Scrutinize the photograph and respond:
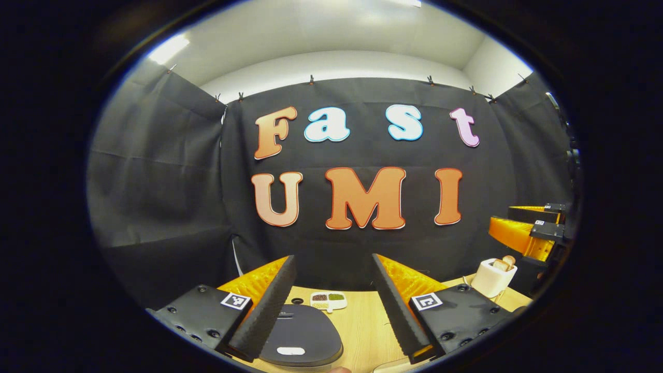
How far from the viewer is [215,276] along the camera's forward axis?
0.654m

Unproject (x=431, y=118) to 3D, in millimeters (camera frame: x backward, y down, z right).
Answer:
(-658, -406, 505)

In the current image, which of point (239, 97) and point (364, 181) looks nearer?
point (364, 181)

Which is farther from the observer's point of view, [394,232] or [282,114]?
[282,114]

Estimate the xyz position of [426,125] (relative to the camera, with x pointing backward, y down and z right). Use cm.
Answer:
(-66.2, -35.3, 46.6)

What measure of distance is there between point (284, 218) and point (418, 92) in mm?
1068

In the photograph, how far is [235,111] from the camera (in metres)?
0.912

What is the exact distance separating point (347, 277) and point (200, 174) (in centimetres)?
99.2

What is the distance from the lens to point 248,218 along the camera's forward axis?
2.971 feet

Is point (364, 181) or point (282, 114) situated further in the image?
point (282, 114)

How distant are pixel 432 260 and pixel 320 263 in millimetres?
546

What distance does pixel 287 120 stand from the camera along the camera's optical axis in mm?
845

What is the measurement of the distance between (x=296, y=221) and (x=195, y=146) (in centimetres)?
75.5

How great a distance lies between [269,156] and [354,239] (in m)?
0.650

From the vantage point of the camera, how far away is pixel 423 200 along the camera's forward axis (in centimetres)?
64.0

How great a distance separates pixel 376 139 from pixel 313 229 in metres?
0.560

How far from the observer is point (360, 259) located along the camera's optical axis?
2.291 feet

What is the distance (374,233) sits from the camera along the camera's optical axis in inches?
27.17

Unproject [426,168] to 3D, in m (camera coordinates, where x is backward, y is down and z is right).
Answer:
(-0.647, -0.105, 0.419)

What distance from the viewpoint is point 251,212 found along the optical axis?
0.904 metres

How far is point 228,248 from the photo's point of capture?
816 mm
